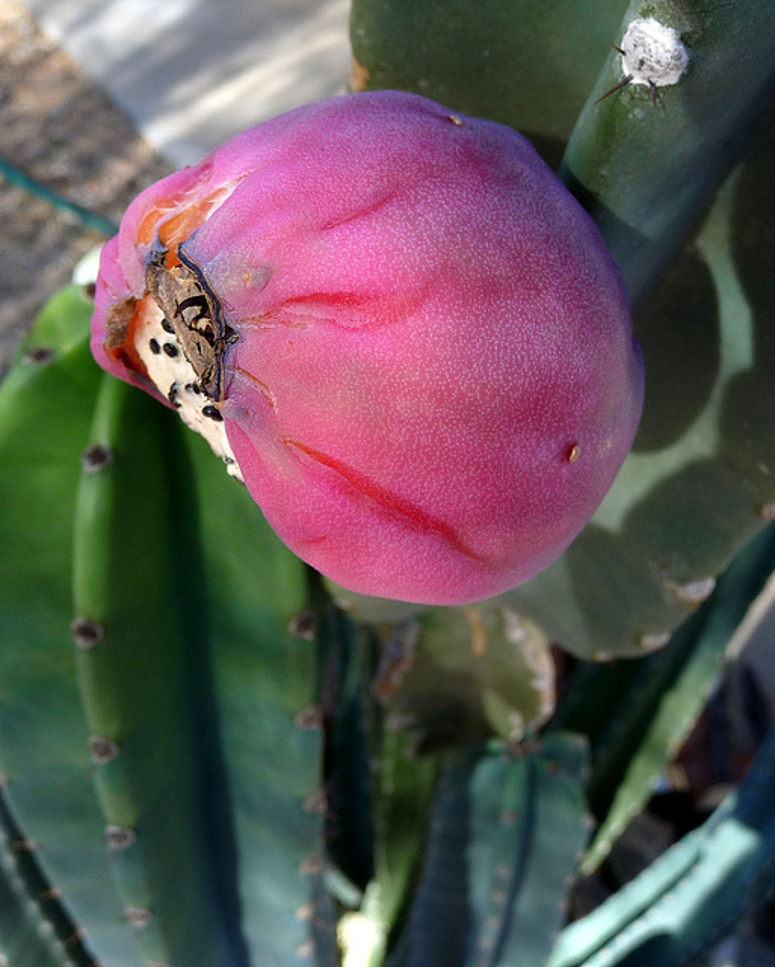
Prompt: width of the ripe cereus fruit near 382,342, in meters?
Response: 0.055 m

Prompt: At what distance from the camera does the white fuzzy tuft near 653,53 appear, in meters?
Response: 0.183 m

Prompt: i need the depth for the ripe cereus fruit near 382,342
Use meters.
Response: 0.175 m

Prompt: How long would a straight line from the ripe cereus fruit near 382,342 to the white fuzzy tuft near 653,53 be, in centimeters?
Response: 5.0 cm

